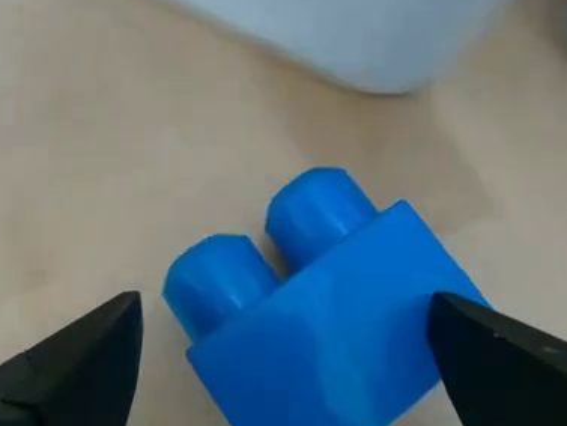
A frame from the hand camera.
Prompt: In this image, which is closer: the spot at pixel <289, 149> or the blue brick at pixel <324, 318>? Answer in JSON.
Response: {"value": "blue brick at pixel <324, 318>"}

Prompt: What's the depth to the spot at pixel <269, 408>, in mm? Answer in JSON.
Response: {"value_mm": 103}

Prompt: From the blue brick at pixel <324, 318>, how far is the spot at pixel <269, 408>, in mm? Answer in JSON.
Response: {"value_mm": 23}

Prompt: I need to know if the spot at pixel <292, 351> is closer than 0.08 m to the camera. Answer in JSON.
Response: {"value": false}

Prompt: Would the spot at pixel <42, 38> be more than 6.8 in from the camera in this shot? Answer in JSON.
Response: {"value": false}

